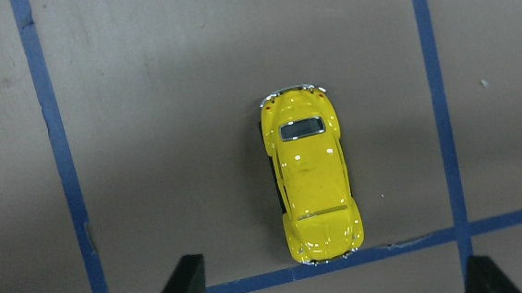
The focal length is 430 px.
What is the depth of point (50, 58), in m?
0.242
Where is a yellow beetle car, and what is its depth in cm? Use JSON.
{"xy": [300, 129], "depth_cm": 23.6}
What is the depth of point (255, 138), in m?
0.255
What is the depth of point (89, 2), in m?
0.240
